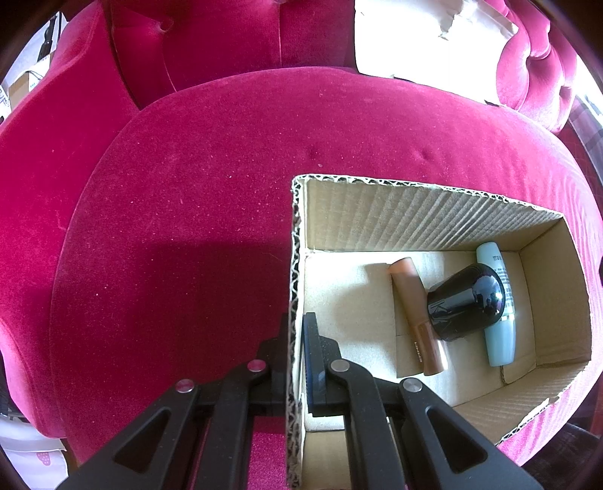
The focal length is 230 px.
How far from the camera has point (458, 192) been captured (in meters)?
0.087

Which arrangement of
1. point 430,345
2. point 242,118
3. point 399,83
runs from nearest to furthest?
1. point 430,345
2. point 242,118
3. point 399,83

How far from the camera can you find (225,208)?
0.541ft

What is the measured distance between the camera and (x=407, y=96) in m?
0.221

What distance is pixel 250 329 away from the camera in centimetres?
13.2

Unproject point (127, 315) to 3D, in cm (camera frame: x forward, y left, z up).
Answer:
(13.6, 12.8, -4.2)

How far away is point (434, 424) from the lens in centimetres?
5.1

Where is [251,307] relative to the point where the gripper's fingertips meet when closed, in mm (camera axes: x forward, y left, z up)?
(6, 28, 6)

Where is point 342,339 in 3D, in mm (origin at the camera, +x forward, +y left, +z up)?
(128, -25, -46)

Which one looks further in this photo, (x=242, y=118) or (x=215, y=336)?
(x=242, y=118)

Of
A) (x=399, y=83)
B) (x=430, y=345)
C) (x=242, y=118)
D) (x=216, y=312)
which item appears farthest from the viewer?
(x=399, y=83)

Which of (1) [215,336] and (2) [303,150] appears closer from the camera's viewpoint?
(1) [215,336]

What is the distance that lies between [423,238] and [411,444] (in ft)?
0.374

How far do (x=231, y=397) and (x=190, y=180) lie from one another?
0.583ft

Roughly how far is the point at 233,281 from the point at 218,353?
4.6 cm

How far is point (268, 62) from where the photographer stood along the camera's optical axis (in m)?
0.268

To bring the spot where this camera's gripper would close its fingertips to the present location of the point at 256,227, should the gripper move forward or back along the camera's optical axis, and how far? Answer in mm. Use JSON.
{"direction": "forward", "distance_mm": 27}

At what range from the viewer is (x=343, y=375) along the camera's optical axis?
0.238ft

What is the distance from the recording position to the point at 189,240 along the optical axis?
0.156 meters

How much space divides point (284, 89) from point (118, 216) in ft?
0.772

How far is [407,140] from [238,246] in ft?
0.604

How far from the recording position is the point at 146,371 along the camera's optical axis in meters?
0.121

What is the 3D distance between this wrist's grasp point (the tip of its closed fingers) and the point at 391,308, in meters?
0.057

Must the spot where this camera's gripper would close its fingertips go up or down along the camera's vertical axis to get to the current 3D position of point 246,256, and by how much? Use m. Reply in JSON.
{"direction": "up", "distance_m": 0.036}

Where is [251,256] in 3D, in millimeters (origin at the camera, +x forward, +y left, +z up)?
(149, 30, 1)

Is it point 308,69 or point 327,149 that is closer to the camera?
point 327,149

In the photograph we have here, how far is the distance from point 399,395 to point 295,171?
164 mm
